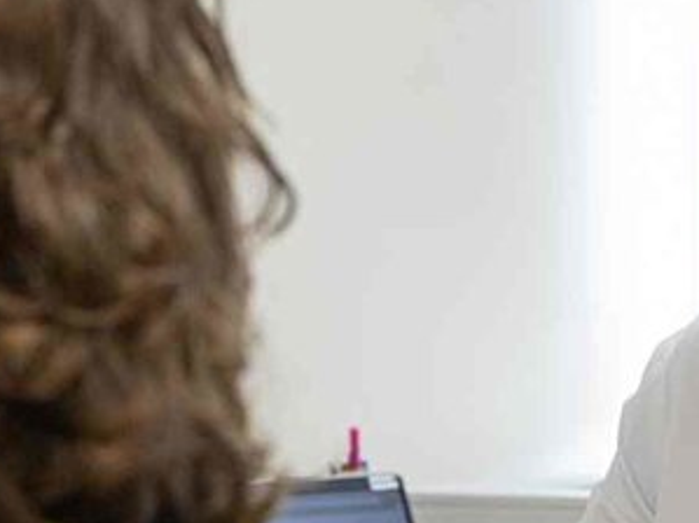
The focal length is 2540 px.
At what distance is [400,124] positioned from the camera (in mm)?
2934

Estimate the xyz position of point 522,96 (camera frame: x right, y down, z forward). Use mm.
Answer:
(215, -204, 3173)

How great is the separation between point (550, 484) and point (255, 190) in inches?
84.8

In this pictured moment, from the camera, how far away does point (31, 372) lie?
76 cm

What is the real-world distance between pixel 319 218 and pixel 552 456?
0.63 m

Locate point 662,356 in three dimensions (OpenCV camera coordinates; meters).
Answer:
(0.27, 0.08, 2.20)

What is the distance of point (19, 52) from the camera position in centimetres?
80

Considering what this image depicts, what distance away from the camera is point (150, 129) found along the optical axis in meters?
0.81

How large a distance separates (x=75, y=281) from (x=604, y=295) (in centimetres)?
261

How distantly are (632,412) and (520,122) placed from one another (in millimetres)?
1042

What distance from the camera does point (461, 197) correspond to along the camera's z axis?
304cm

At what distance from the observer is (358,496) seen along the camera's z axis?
8.31ft

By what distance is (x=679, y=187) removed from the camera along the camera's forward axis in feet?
11.4

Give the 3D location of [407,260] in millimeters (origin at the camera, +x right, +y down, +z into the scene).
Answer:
(67, -1, 2933)

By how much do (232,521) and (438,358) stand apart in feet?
7.17

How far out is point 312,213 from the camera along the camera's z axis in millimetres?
2774

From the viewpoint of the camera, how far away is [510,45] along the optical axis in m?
3.16

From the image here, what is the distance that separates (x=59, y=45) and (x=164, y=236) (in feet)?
0.22
